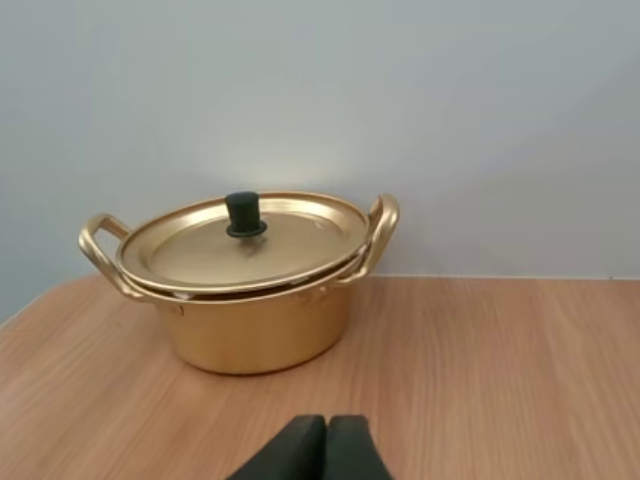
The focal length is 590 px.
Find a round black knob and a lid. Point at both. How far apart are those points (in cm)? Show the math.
Round black knob: at (242, 204), depth: about 39.5 cm
Lid: at (242, 242), depth: about 40.0 cm
Gap across the image: about 2.5 cm
Depth gap = 40.0 - 39.5 = 0.5 cm
Straight-line distance = sqrt(gap across the image^2 + depth gap^2) = sqrt(2.5^2 + 0.5^2) = 2.5 cm
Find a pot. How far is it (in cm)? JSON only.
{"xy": [250, 277], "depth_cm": 35.2}
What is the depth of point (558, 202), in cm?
46.6
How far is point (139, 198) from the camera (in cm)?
50.0
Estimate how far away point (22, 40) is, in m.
0.442
